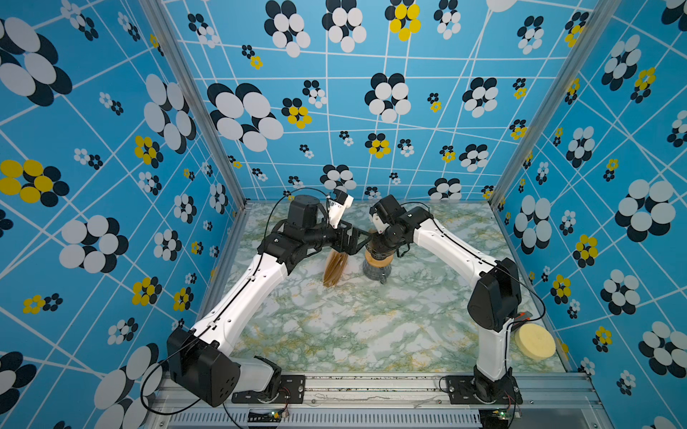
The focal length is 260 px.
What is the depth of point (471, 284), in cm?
53.2
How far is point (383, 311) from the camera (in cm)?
90.2
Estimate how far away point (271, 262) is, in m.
0.50
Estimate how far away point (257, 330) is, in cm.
86.3
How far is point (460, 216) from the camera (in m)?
1.18
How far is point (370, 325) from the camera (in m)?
0.88
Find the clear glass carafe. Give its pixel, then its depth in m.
(381, 274), 0.901 m
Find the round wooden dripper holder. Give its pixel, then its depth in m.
(379, 264), 0.904 m
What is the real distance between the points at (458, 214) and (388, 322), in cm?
60.1
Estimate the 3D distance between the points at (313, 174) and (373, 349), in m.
0.74
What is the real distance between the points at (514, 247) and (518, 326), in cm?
38.4
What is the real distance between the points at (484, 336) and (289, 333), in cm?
57.8
